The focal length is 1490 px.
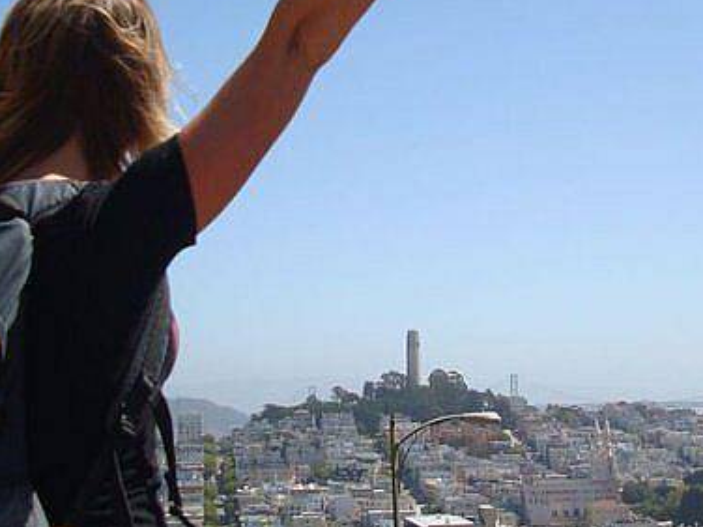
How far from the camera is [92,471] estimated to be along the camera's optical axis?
1595 mm

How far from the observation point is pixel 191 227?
5.34 ft

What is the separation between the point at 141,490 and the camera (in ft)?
5.51

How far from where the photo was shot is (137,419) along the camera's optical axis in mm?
1668

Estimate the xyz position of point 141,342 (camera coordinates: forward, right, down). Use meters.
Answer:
(1.65, -0.23, 0.09)

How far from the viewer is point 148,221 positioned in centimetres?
162

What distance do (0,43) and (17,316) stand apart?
0.45 metres

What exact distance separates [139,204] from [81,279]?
10cm

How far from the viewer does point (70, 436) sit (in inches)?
62.4

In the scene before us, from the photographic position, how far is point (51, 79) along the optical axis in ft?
5.98

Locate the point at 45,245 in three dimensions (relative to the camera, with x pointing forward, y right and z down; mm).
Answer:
(1642, -336, -20)

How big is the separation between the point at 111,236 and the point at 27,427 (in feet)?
0.72

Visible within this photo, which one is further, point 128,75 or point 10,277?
point 128,75

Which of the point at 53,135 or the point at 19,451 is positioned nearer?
the point at 19,451

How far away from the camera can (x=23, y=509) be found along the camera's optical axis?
1.48m

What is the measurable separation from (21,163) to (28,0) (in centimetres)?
20

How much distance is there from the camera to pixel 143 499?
168cm

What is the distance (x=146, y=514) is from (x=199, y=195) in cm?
36

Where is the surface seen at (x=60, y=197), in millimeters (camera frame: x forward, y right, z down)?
(1703, -332, -76)

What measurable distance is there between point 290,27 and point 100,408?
46 cm
